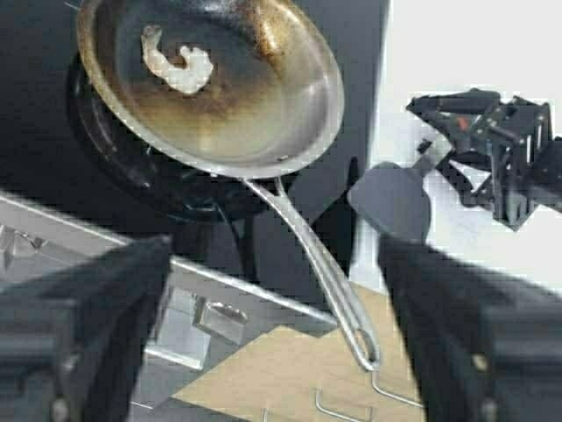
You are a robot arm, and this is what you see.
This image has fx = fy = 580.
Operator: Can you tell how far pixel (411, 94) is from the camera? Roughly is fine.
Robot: 56 centimetres
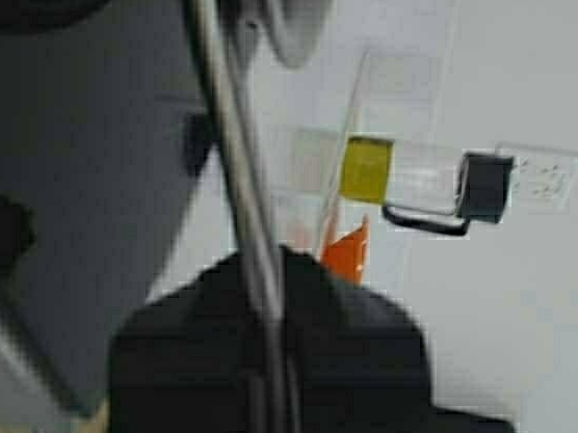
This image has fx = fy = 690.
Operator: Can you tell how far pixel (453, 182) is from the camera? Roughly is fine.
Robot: 82 centimetres
